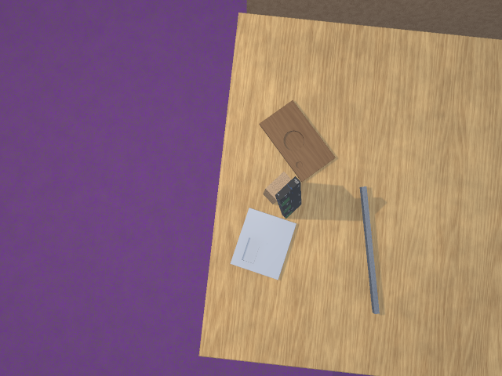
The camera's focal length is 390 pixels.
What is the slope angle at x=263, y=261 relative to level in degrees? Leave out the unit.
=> 0
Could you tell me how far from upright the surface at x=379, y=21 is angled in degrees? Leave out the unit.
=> 0
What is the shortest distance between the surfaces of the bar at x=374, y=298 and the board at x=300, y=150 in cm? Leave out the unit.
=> 8.4
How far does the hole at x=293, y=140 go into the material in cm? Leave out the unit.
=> 0.7
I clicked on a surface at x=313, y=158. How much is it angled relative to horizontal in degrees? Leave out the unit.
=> 0
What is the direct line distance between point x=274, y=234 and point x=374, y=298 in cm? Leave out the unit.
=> 25.1
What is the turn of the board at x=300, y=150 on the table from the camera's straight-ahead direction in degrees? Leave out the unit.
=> 36
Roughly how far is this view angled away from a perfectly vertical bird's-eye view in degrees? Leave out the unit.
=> 5
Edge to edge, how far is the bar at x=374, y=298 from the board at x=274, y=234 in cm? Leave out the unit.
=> 14.7
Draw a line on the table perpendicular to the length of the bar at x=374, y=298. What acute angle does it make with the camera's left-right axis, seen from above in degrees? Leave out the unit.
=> 4
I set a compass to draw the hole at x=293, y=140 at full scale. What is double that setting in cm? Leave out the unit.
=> 4.6
